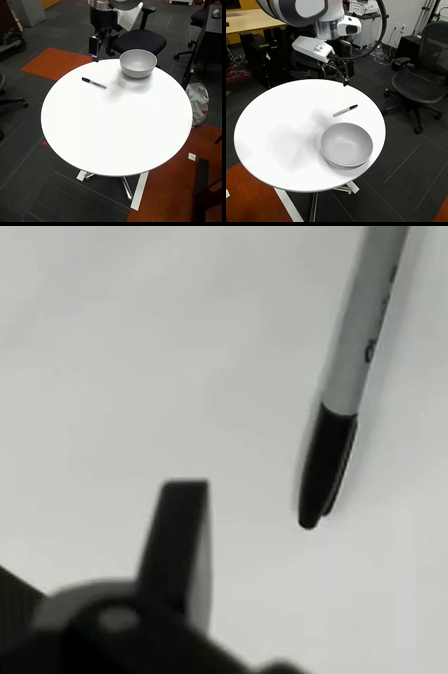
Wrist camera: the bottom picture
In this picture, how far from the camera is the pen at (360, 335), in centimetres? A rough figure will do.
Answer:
The camera is 32 centimetres from the pen at (360, 335).
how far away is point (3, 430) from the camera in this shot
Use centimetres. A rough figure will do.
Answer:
About 36 centimetres.
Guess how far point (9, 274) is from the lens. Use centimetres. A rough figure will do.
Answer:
Around 33 centimetres.
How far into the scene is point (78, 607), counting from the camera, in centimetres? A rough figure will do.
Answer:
12 centimetres from the camera.
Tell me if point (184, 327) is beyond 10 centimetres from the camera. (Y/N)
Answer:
Y
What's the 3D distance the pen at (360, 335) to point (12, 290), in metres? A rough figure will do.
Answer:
They're about 0.11 metres apart.
